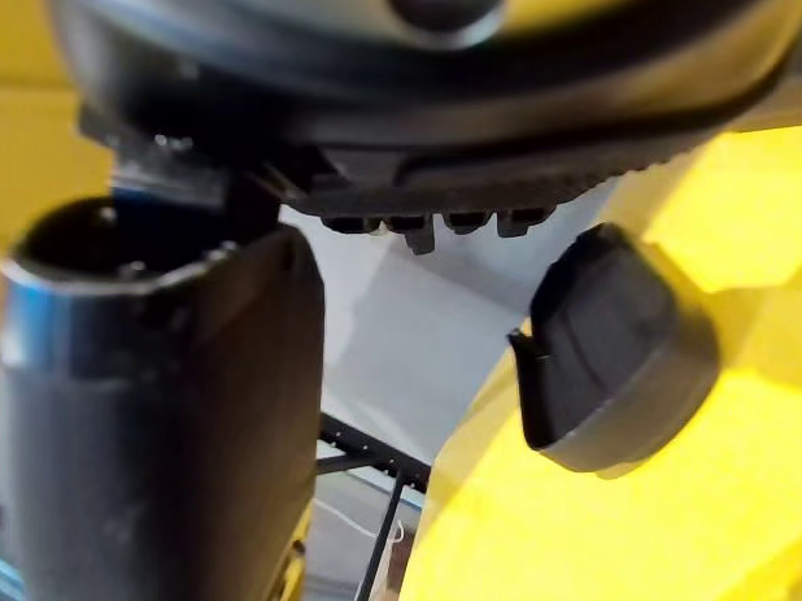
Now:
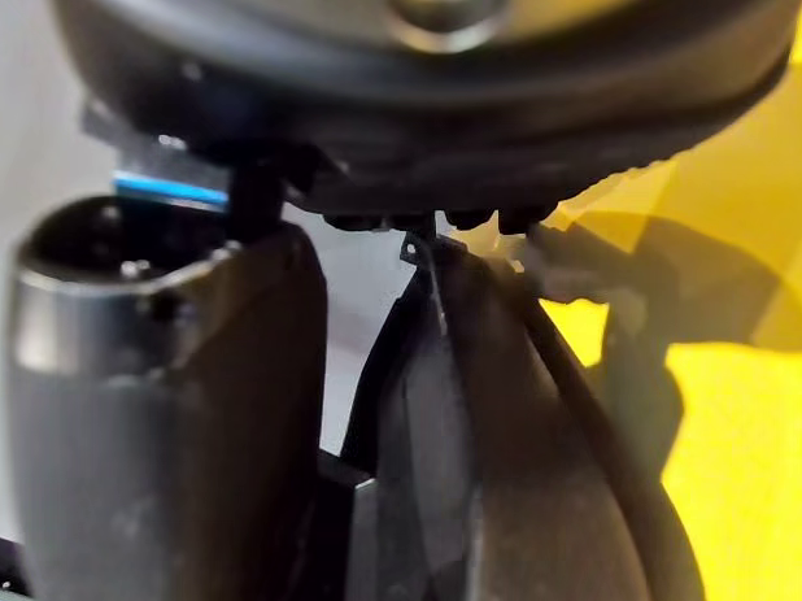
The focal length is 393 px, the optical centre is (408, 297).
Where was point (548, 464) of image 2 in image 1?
[645, 341]
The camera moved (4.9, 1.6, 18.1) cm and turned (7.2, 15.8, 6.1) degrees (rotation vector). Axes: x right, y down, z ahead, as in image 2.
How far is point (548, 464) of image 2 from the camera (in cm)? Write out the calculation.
Match in image 1: (645, 341)
Lens distortion: small
Corrected for the turn = (645, 341) rotated by (-7.2, -15.8, -6.1) degrees = (524, 366)
Disparity in y = 366 - 464 = -98 px
Pixels from centre = 366 - 297 = 69 px
Depth = (focal length × move down - pixels from centre × move ahead) / disparity = (393 × 1.6 - 69 × 18.1) / (-98) = (628.8 - 1248.9) / (-98) = -620.1 / (-98) = 6.3 cm
